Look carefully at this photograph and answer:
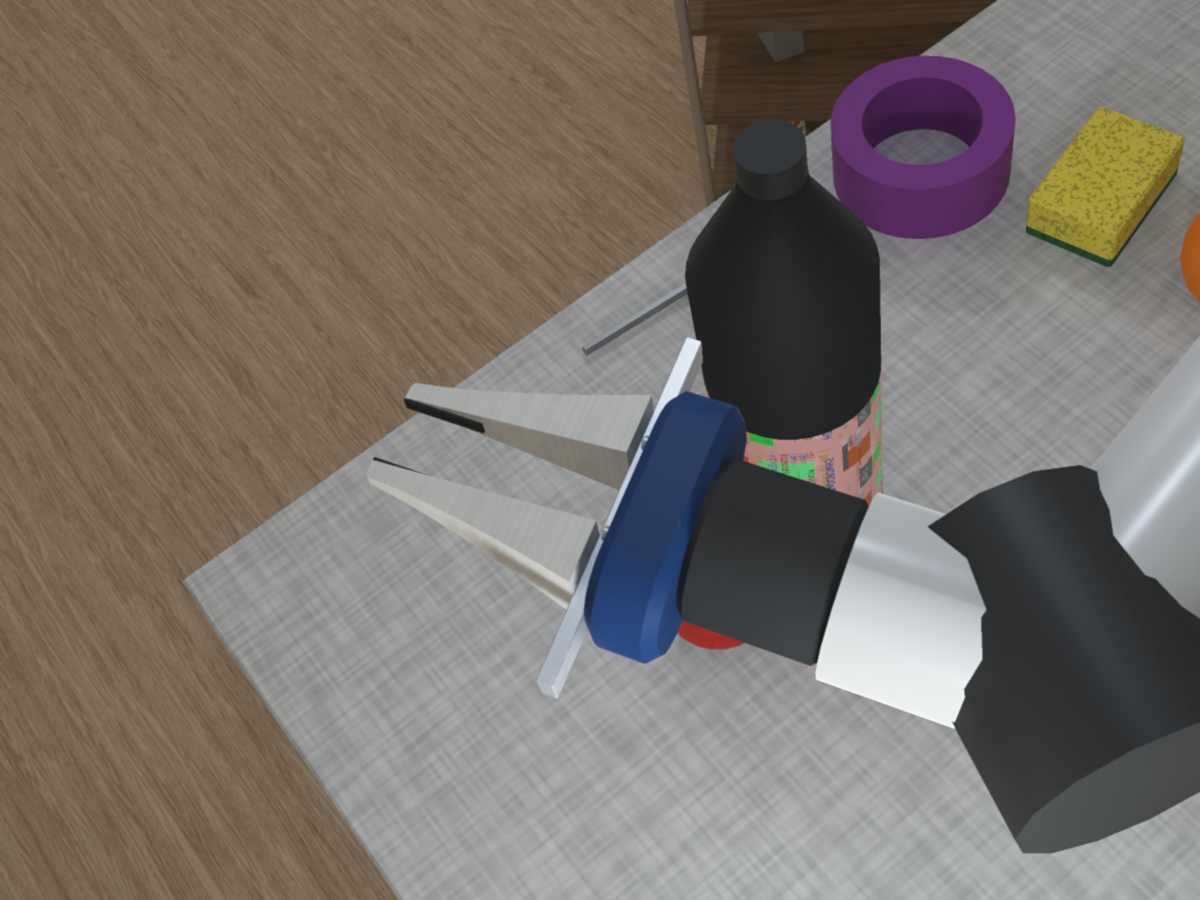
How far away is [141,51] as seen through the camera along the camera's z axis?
8.542ft

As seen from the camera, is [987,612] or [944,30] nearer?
[987,612]

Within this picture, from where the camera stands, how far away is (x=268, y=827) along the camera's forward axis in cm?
179.5

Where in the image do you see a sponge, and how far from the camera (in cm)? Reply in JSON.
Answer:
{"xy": [1104, 186], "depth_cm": 91.5}

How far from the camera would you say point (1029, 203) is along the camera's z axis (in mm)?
924

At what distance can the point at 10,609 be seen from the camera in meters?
2.026

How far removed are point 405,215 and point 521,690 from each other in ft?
5.108

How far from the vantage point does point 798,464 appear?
733mm

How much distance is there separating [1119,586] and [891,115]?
628mm

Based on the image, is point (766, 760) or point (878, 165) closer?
point (766, 760)

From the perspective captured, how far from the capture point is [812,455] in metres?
0.726

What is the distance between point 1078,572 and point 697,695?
1.353ft

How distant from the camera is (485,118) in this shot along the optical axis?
237.4cm

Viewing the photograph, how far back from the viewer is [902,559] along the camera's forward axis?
0.444 metres

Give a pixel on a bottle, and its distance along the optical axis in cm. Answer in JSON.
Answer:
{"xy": [792, 317], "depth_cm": 64.2}

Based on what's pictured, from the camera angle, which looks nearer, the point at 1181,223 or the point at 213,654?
the point at 1181,223

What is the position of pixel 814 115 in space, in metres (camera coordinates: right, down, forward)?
(0.293, -0.457, 2.026)

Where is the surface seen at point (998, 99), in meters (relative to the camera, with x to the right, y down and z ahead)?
(0.255, -0.224, 0.948)

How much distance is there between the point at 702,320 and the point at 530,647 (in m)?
0.266
